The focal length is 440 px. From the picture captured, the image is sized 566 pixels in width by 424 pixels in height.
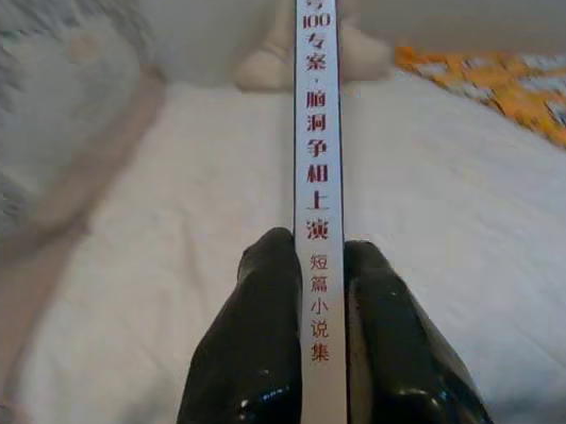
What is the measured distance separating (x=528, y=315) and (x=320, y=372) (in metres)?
0.433

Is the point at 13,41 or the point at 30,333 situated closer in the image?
the point at 30,333

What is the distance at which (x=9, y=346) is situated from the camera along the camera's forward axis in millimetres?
391

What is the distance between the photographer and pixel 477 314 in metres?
0.431

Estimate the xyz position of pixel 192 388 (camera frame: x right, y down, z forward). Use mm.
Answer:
(-13, 26, 63)

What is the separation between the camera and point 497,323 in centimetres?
42.5

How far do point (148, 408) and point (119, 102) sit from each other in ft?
2.431

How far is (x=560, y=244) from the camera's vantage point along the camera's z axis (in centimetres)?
51.7

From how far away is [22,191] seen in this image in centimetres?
52.1

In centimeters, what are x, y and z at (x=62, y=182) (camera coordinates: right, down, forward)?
(-32.4, -4.4, 62.5)

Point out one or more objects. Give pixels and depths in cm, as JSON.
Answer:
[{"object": "thin book", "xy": [318, 174], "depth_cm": 9.4}]

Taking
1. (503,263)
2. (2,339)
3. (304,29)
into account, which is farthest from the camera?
(503,263)

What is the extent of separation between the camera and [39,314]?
1.452 feet

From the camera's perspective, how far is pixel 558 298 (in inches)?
17.69

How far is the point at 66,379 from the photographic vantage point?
0.375 meters

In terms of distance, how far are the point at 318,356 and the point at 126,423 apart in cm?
34.6

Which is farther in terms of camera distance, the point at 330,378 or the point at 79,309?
the point at 79,309
